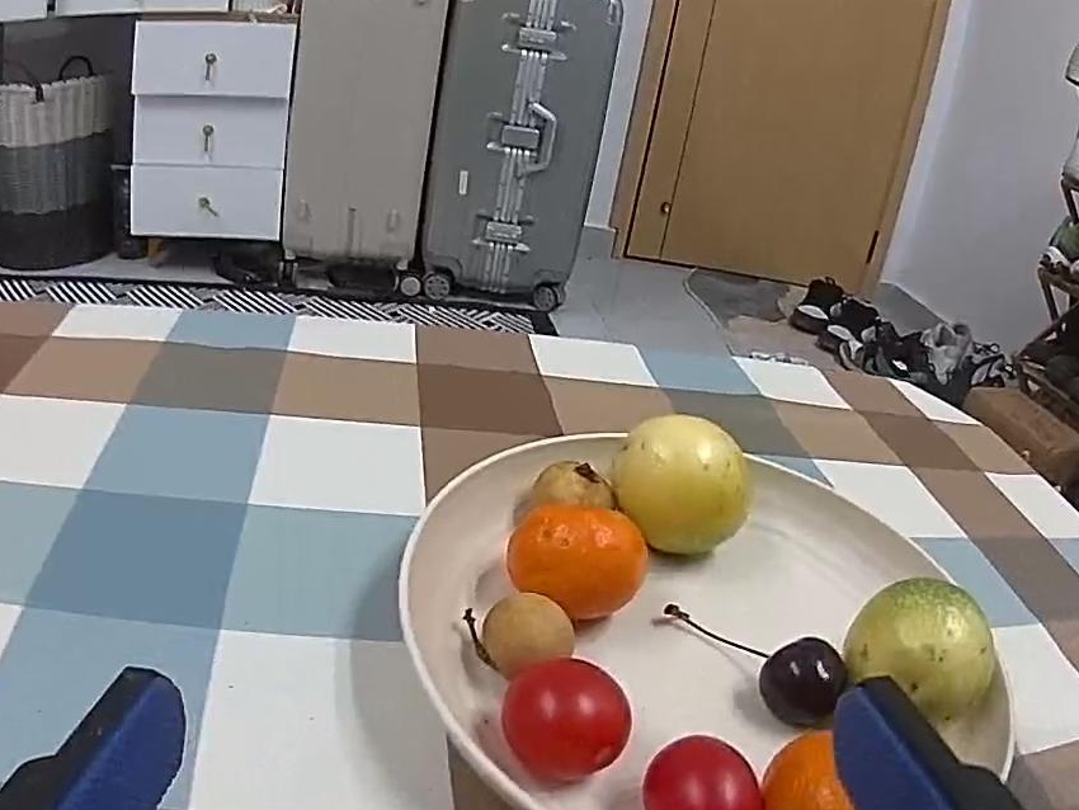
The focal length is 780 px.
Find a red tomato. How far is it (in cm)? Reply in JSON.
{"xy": [568, 721], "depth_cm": 17.9}
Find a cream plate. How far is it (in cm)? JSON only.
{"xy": [807, 555], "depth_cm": 28.7}
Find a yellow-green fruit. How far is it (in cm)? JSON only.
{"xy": [927, 636], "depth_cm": 19.3}
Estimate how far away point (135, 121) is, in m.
1.359
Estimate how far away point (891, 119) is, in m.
1.954
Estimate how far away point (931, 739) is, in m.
0.082
